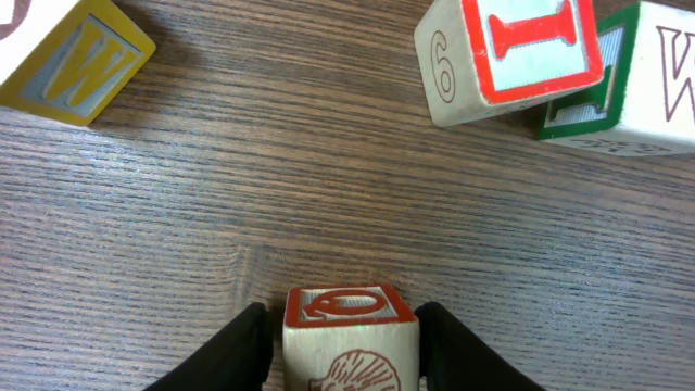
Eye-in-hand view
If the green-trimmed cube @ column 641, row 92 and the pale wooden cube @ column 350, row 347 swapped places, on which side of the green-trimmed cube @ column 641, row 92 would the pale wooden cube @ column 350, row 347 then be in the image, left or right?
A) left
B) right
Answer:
B
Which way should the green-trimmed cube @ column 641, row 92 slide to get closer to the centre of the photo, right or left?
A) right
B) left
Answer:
B
